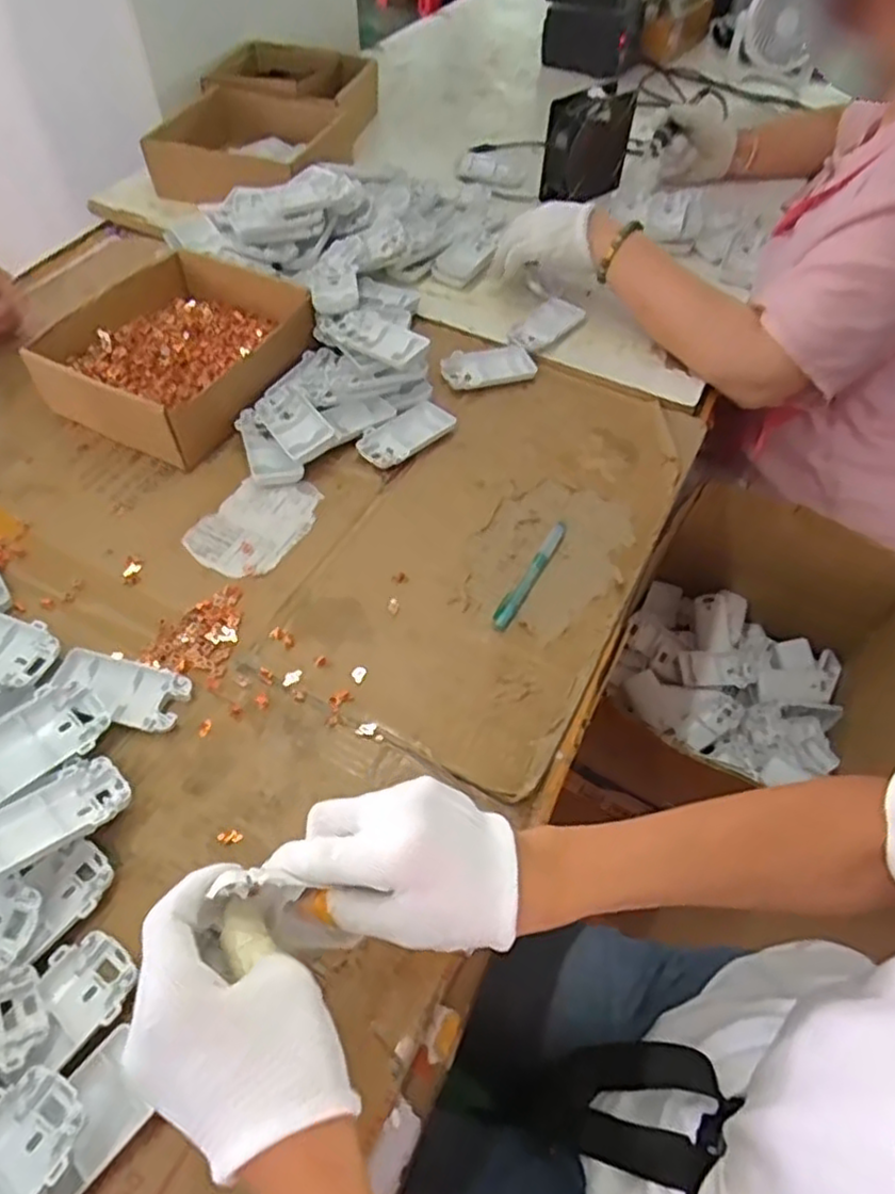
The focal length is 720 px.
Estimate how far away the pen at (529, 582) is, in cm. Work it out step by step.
Opposite edges: (564, 524), (494, 629)
Actual size across the view ≈ 10.5 cm
Apparent size = √((564 - 494)² + (629 - 524)²) = 126 px
Distance = focal length · actual size / apparent size = 720 · 10.5 / 126 = 60.0 cm
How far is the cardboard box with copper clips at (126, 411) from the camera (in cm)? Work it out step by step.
Opposite edges: (21, 355), (313, 319)
Actual size across the view ≈ 28.9 cm
Apparent size = √((313 - 21)² + (355 - 319)²) = 294 px
Distance = focal length · actual size / apparent size = 720 · 28.9 / 294 = 70.8 cm
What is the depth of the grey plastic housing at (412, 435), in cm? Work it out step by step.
Opposite edges: (363, 460), (449, 413)
Actual size across the view ≈ 9.3 cm
Apparent size = √((449 - 363)² + (460 - 413)²) = 98 px
Distance = focal length · actual size / apparent size = 720 · 9.3 / 98 = 68.3 cm
